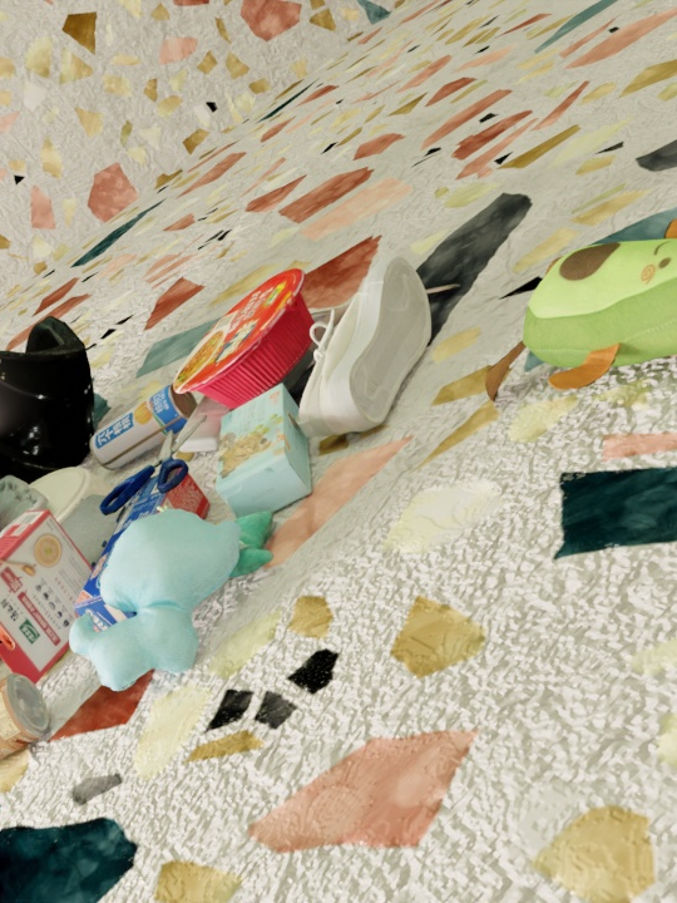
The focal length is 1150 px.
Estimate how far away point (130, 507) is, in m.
1.042
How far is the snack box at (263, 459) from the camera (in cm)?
111.3
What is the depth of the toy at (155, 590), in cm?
94.4
